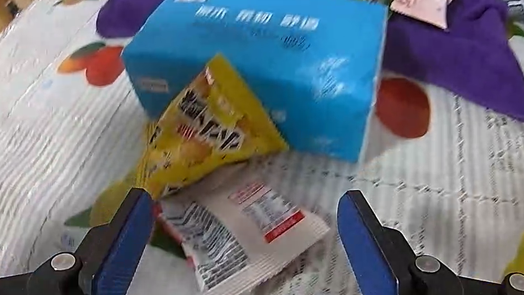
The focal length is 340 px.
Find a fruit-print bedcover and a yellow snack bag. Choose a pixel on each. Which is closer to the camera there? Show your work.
Fruit-print bedcover: at (71, 126), depth: about 24.7 cm
Yellow snack bag: at (215, 123), depth: about 17.1 cm
Compare the depths: 17.1 < 24.7
Answer: yellow snack bag
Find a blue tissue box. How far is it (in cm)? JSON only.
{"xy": [308, 53], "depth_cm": 17.4}
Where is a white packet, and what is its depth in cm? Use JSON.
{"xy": [240, 233], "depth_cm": 15.4}
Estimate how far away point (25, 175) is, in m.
0.219
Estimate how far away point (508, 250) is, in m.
0.136
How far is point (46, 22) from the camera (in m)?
0.373
